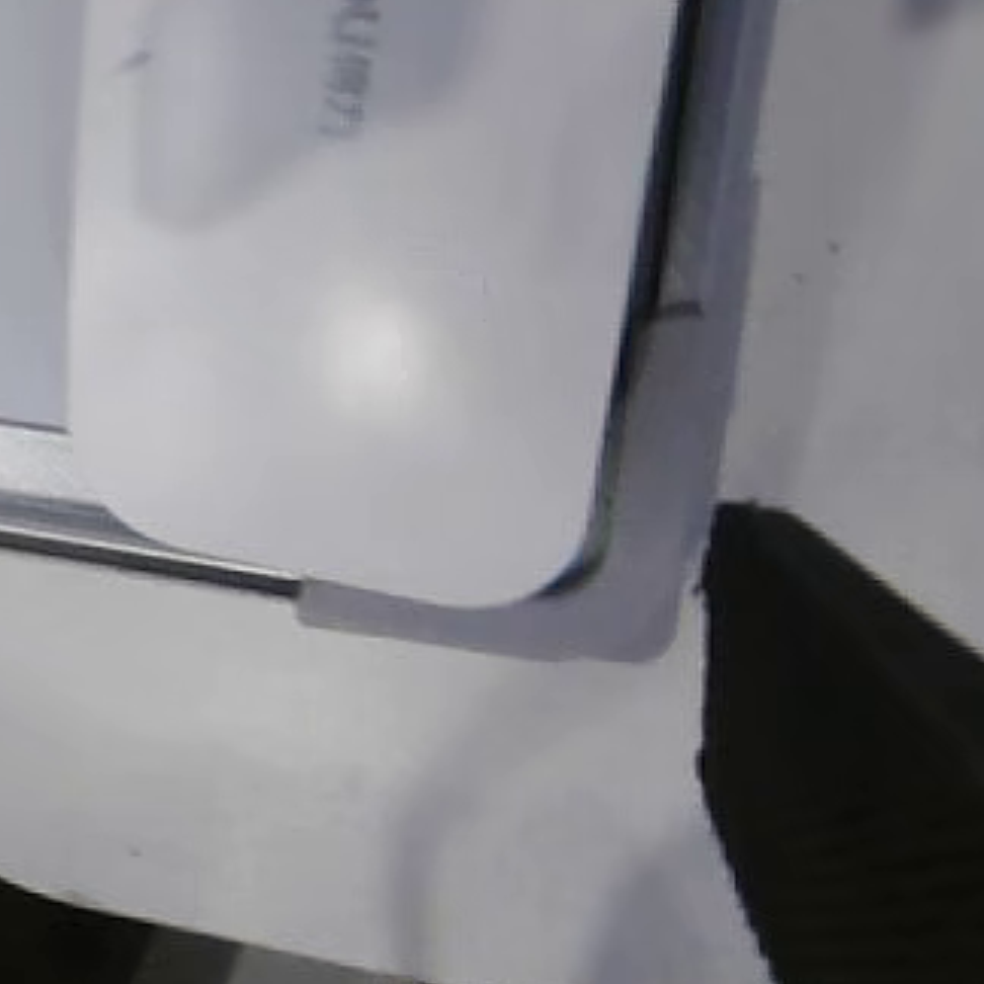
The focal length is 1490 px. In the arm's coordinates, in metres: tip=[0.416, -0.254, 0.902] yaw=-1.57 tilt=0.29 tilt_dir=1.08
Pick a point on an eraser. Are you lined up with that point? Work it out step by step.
Eraser: at (384, 74)
Going straight down, the gripper lands at: (384, 396)
Error right in the image ~ -0.001 m
Error up in the image ~ 0.035 m
Image right, in the arm's axes = (cos(yaw), sin(yaw)) = (cos(-1.57), sin(-1.57)) = (0.001, -1.000)
Image up, in the arm's axes = (-sin(yaw), cos(yaw)) = (1.000, 0.001)
Move = error right * image right + error up * image up = -0.001 * (0.001, -1.000) + 0.035 * (1.000, 0.001) = (0.035, 0.001) m
New position = tip + move = (0.416, -0.254) + (0.035, 0.001) = (0.451, -0.253) m
Length of the move = sqrt(0.035**2 + 0.001**2) = 0.035 m
Lined up (within 0.02 m)? 0.035 >= 0.02, so no
